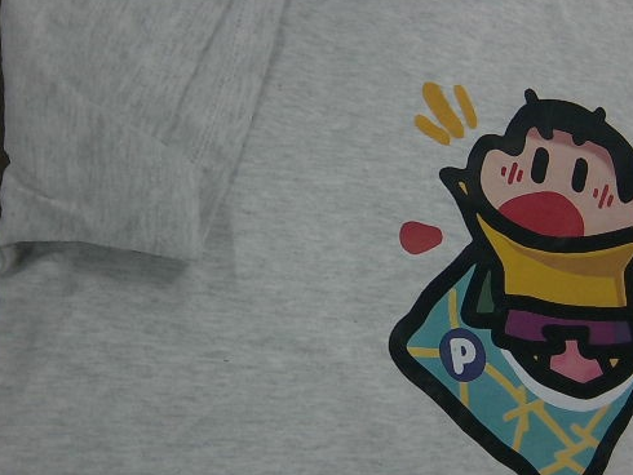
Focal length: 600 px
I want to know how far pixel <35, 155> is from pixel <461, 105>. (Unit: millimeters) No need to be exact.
201 millimeters.
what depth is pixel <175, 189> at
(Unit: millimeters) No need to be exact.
229 millimeters.
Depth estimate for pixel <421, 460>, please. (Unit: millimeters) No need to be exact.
276 millimeters.
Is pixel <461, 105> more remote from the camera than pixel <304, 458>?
Yes.
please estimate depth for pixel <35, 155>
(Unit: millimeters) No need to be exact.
219 millimeters.
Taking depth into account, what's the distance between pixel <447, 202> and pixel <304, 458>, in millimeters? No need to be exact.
137 millimeters.
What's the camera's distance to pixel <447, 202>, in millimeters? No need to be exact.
297 millimeters.
